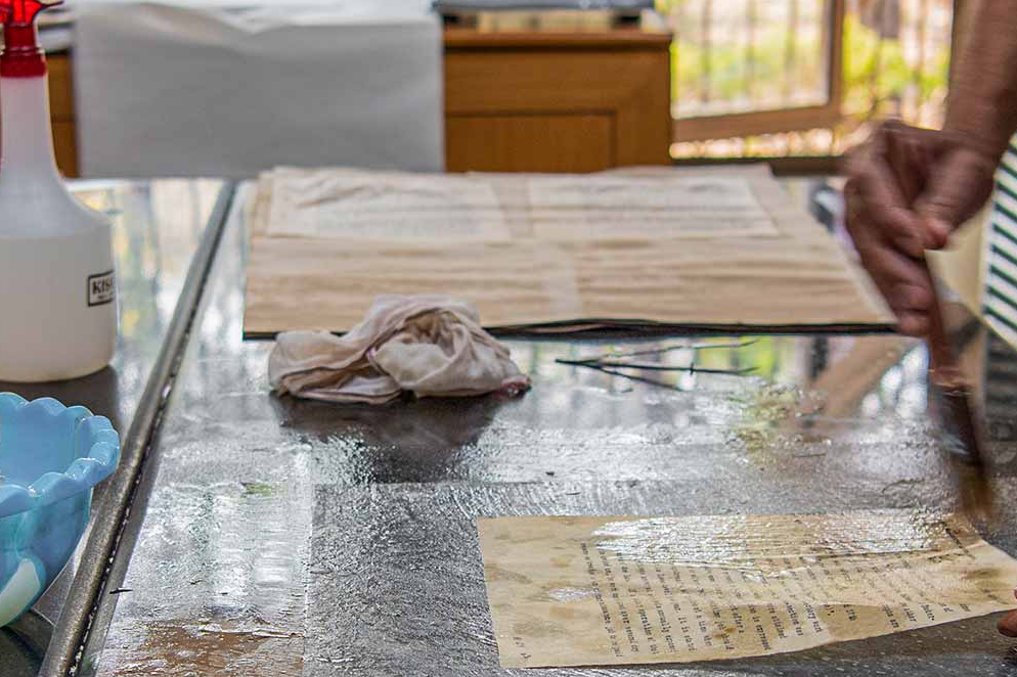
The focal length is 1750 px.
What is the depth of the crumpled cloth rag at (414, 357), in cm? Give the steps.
Edge pixels: (267, 376), (514, 358)
True span: about 17.2 cm
Span in the image = sqrt((514 - 267)^2 + (376 - 358)^2) = 248 px
Depth = focal length * true span / span in the image = 1750 * 17.2 / 248 = 121.4 cm
